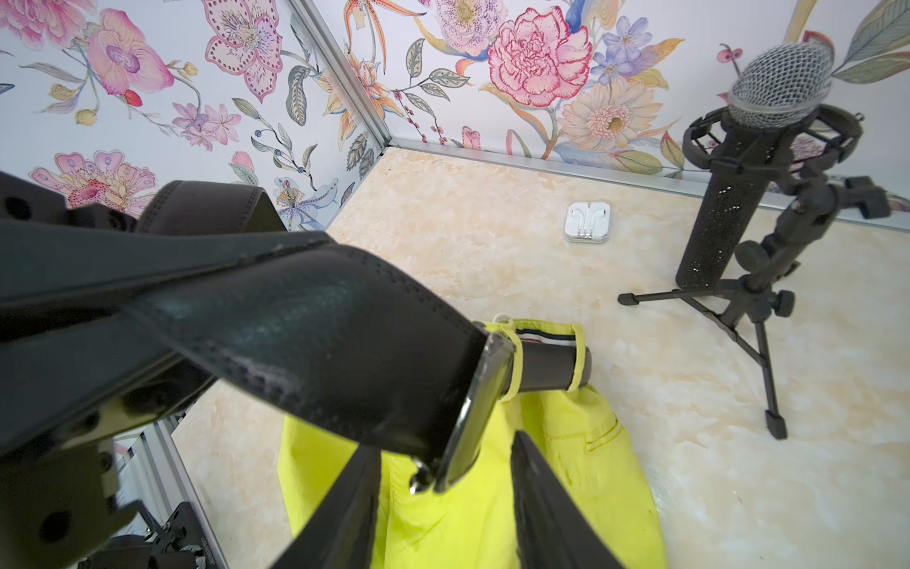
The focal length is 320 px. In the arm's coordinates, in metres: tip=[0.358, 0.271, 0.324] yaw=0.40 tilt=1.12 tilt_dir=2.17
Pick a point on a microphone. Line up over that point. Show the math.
Microphone: at (738, 197)
Spot straight below the gripper: (555, 498)
Gap right in the picture ≈ 0.198 m
Gap up in the picture ≈ 0.192 m
Picture right, in the arm's axes = (cos(yaw), sin(yaw)) = (cos(0.40), sin(0.40)) = (0.921, 0.389)
Picture up, in the arm's axes = (-sin(yaw), cos(yaw)) = (-0.389, 0.921)
Move = gap right * picture right + gap up * picture up = 0.198 * (0.921, 0.389) + 0.192 * (-0.389, 0.921) = (0.108, 0.254) m
Target = tip + move = (0.358, 0.271) + (0.108, 0.254) = (0.466, 0.525) m
Length of the move = sqrt(0.108^2 + 0.254^2) = 0.276 m
Lined up already (within 0.02 m)? 0.276 >= 0.02, so no
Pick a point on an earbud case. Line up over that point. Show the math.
Earbud case: at (587, 222)
Spot straight below the gripper: (555, 498)
Gap right in the picture ≈ 0.103 m
Gap up in the picture ≈ 0.302 m
Picture right, in the arm's axes = (cos(yaw), sin(yaw)) = (cos(0.40), sin(0.40)) = (0.921, 0.389)
Picture up, in the arm's axes = (-sin(yaw), cos(yaw)) = (-0.389, 0.921)
Move = gap right * picture right + gap up * picture up = 0.103 * (0.921, 0.389) + 0.302 * (-0.389, 0.921) = (-0.023, 0.318) m
Target = tip + move = (0.358, 0.271) + (-0.023, 0.318) = (0.335, 0.589) m
Length of the move = sqrt((-0.023)^2 + 0.318^2) = 0.319 m
Lined up already (within 0.02 m)? 0.319 >= 0.02, so no
